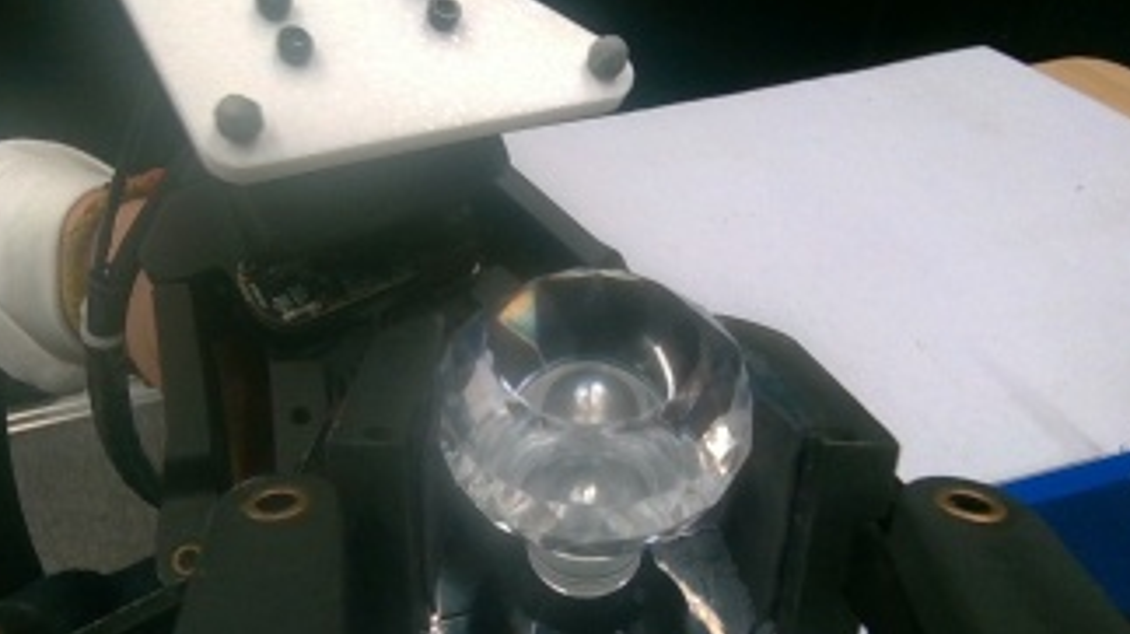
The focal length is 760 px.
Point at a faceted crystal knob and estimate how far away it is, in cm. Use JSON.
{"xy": [592, 380], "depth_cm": 7.9}
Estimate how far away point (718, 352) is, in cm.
8.3
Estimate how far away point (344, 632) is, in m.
0.057
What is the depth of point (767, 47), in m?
1.198
